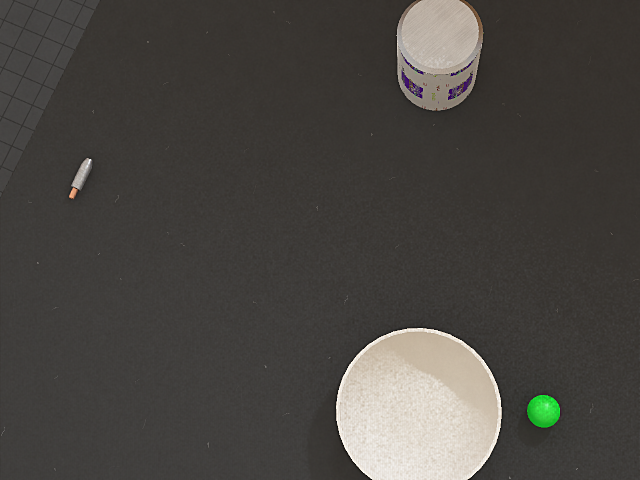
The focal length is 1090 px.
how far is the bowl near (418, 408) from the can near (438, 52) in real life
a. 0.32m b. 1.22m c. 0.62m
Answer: a
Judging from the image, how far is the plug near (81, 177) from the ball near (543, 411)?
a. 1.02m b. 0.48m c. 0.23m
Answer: b
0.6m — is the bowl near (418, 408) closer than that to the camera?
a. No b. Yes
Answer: a
